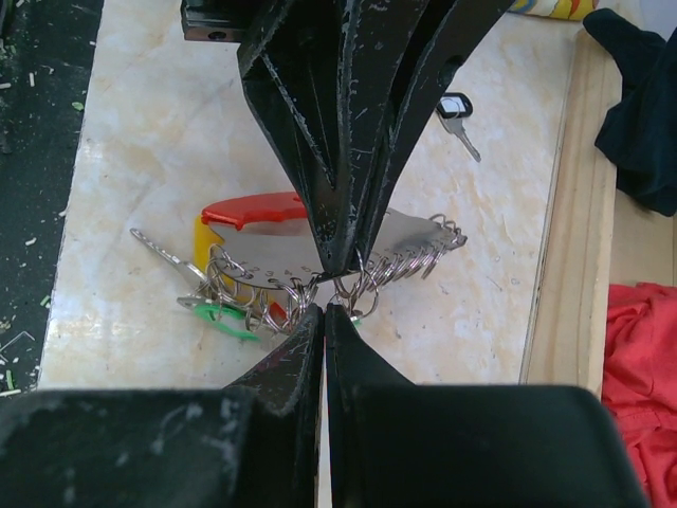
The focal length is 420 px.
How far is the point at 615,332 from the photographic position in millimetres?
309

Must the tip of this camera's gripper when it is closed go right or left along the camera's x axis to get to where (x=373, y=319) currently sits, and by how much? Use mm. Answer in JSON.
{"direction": "right", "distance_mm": 26}

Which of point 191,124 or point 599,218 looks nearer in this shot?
point 191,124

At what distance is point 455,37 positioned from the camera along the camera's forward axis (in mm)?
105

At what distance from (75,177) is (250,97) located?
0.102 metres

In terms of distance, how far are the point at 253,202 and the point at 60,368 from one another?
0.353 ft

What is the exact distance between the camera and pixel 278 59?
131 mm

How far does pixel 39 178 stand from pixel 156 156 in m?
0.054

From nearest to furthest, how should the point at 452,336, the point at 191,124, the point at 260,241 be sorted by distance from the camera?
1. the point at 260,241
2. the point at 191,124
3. the point at 452,336

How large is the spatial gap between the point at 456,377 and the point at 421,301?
0.057 m

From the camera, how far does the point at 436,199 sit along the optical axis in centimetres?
31.2

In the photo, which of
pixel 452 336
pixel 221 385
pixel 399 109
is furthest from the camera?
pixel 452 336

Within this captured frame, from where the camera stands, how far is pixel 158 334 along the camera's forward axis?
0.637ft

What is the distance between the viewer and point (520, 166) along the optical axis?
37.9cm

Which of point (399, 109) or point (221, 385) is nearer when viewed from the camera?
point (399, 109)

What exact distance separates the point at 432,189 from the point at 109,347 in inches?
9.19

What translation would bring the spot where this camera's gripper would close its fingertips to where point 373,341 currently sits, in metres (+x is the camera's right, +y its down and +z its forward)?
(0.026, 0.031, 0.106)

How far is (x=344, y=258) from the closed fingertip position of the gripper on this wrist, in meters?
0.021

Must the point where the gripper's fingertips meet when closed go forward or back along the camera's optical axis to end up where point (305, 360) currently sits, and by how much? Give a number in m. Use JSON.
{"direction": "back", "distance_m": 0.056}

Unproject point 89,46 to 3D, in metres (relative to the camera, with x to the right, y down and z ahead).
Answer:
(-0.135, -0.115, 0.223)

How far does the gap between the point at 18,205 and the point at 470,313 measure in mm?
277

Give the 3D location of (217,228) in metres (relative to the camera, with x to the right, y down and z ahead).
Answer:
(-0.051, -0.012, 0.176)

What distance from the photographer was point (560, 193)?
1.251ft

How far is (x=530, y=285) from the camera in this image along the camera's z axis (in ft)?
1.136

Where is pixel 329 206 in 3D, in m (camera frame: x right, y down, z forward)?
(-0.003, -0.018, 0.146)

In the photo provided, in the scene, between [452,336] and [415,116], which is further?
[452,336]

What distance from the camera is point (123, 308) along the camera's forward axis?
0.189 m
